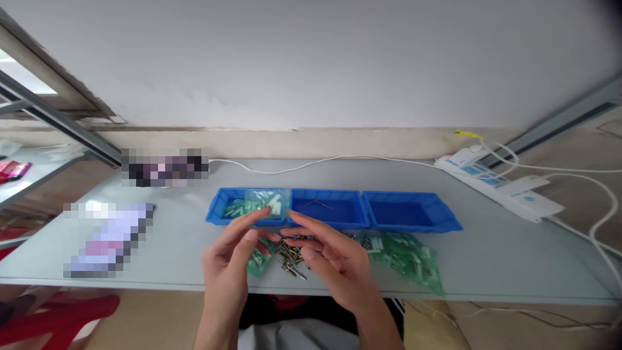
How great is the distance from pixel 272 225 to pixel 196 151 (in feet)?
1.054

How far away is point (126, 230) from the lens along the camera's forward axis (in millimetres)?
289

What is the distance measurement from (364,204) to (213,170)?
15.31 inches

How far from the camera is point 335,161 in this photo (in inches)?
19.93

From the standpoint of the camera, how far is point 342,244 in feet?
0.649

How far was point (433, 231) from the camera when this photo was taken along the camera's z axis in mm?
335

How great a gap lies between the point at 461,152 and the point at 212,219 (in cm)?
63.7

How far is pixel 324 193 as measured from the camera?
0.356 meters

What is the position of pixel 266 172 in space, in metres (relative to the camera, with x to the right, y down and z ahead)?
(-0.129, -0.010, 0.445)

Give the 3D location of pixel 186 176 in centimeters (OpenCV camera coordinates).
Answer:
(-32.2, 0.4, 36.9)

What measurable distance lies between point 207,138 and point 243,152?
0.109 metres

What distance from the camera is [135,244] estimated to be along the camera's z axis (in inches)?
11.89

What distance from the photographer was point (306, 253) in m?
0.185

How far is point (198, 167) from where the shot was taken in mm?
385

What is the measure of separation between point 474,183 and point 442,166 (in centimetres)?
8.8

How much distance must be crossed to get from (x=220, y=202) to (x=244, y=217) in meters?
0.151

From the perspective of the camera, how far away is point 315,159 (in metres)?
0.520

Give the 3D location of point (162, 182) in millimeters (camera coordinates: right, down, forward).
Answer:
(-363, 25, 341)
